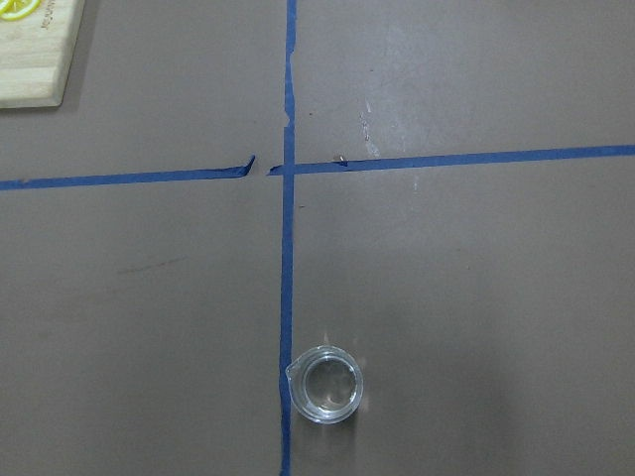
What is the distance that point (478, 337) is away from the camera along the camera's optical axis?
36.2 centimetres

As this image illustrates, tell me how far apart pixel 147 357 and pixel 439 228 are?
268 millimetres

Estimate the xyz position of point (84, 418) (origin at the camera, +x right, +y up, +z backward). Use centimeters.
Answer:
(-19.0, -14.8, -37.2)

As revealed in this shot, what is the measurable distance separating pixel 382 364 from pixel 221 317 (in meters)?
0.14

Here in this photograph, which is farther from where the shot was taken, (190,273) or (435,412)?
(190,273)

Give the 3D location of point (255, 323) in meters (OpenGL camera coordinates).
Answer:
(-0.053, -0.073, -0.382)

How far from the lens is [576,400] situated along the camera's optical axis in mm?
342

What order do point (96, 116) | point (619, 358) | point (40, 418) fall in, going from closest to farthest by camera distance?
point (619, 358) < point (40, 418) < point (96, 116)

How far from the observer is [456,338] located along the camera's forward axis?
363 mm

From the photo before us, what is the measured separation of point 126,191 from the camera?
43.2 cm

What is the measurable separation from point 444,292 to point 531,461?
5.36 inches

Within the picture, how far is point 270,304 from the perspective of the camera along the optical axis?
1.264ft

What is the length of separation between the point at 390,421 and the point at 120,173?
32.9cm

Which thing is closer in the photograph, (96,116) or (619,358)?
(619,358)

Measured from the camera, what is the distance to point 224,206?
417mm

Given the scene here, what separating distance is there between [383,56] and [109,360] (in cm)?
37.5

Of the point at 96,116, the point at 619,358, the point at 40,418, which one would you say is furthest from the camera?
the point at 96,116

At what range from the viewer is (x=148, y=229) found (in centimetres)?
41.8

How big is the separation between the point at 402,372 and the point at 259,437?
0.12 metres

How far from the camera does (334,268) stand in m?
0.39

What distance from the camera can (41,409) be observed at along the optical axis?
1.237 ft

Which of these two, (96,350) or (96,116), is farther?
(96,116)

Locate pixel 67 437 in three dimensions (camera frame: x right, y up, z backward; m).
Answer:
(-0.202, -0.162, -0.368)
